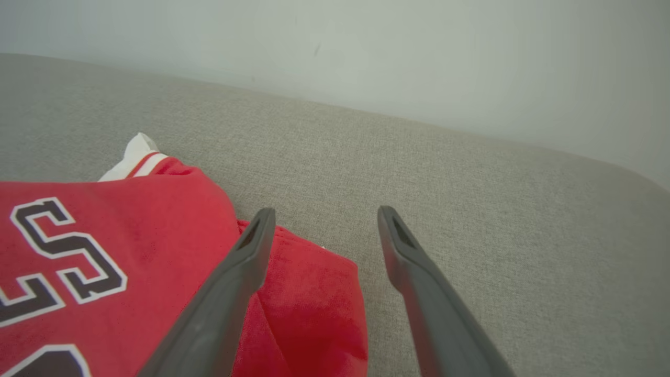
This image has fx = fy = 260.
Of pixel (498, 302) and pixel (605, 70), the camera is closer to pixel (498, 302).
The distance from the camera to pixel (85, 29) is 0.444 m.
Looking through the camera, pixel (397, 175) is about 0.218 m away.
